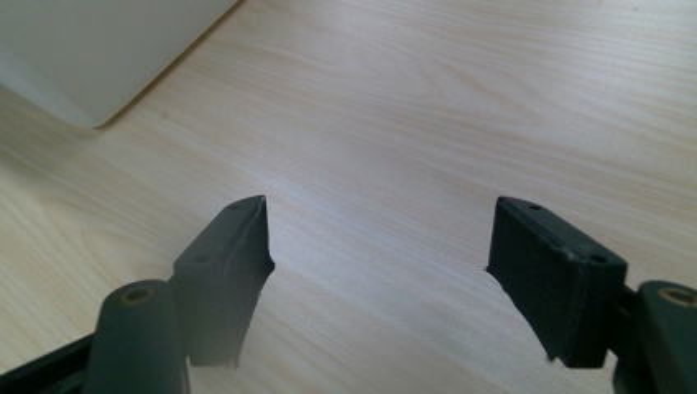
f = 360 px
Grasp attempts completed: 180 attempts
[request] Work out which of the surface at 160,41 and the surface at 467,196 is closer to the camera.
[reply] The surface at 467,196
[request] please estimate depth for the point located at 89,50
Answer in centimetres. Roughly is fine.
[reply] 19 centimetres
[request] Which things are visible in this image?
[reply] Black gripper jaws, wood-grain surface, pale smooth object
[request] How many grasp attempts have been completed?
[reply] A total of 180 grasp attempts have been completed.
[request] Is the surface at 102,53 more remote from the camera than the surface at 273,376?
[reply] Yes
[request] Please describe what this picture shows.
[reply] The picture shows the two open black jaws of a gripper above a light wood-grain surface, with part of a pale, smooth object at the upper left.
